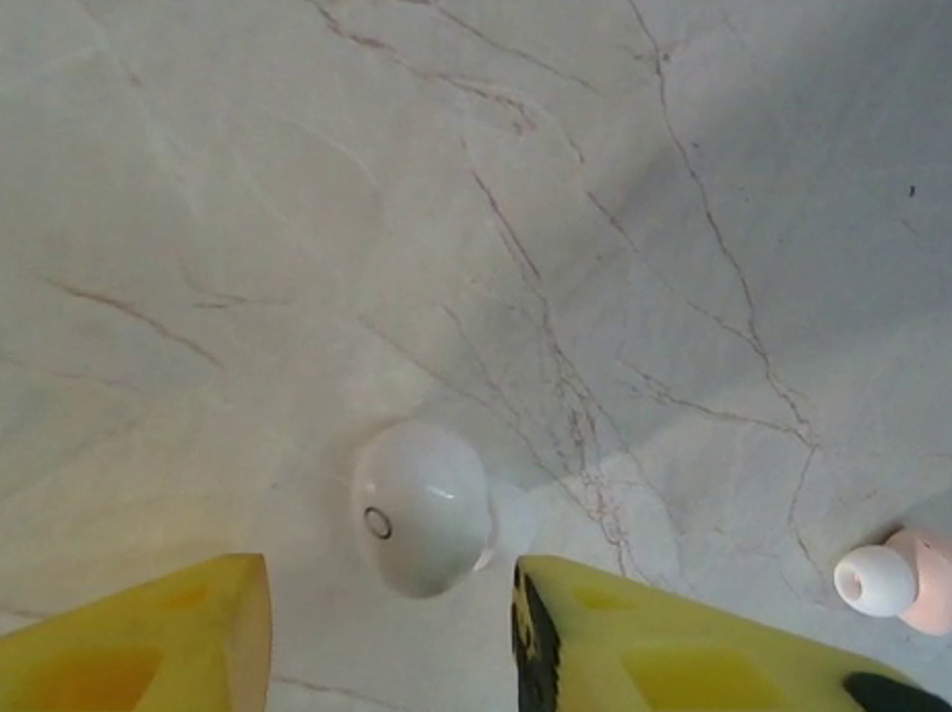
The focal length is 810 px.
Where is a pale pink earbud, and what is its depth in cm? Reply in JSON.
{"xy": [895, 578], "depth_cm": 14.2}
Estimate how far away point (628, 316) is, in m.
0.10
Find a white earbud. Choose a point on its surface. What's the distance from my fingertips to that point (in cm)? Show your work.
Where the fingertips would meet: pixel (391, 597), depth: about 9.3 cm
White earbud: pixel (420, 506), depth: about 9.1 cm
Ahead = object depth - fingertip depth = 9.1 - 9.3 = -0.2 cm
Right of the fingertips: about 0.3 cm
Down from the fingertips: about -1.1 cm
Distance = sqrt(ahead^2 + right^2 + down^2) = sqrt((-0.2)^2 + 0.3^2 + (-1.1)^2) = 1.2 cm
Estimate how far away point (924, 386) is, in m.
0.14
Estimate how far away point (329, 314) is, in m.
0.09
